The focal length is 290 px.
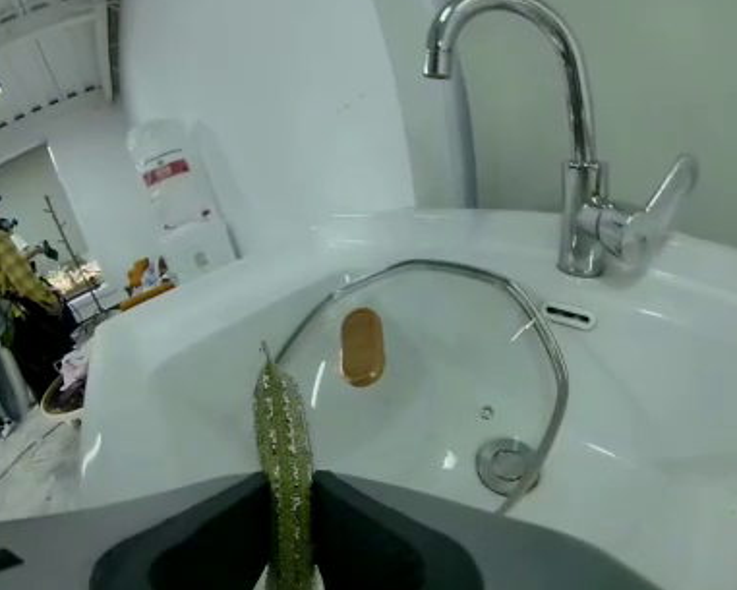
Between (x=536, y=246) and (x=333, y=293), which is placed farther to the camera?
(x=333, y=293)

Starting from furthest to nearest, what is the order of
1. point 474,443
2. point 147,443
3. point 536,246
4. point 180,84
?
1. point 180,84
2. point 536,246
3. point 474,443
4. point 147,443

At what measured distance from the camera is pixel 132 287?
93.01 inches

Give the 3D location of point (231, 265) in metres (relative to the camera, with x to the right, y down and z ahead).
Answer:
(-0.256, -0.060, 0.513)

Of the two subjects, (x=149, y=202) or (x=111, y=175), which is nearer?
(x=149, y=202)

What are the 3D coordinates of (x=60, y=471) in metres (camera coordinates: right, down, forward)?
(-1.596, 0.932, 0.833)

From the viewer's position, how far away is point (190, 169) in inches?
41.28

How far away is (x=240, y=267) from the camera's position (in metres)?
0.512

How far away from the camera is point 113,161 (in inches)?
97.20

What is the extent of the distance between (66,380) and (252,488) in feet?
4.537

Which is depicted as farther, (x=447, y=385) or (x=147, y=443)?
(x=447, y=385)

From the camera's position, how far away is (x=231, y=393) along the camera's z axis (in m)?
0.315

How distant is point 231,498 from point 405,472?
255mm

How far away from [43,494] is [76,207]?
10.448ft

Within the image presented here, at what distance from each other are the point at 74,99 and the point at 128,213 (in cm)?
160.5

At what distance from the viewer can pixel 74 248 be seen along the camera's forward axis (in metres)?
2.444

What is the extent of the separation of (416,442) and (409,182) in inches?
14.94

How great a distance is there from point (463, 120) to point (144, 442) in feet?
2.134

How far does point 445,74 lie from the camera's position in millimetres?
219

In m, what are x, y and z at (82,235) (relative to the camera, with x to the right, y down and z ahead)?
(-3.356, -0.858, 2.462)

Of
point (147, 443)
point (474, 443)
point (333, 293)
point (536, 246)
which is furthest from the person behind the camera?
point (333, 293)

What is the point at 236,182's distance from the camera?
0.962 meters

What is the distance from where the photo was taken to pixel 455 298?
34.8 centimetres
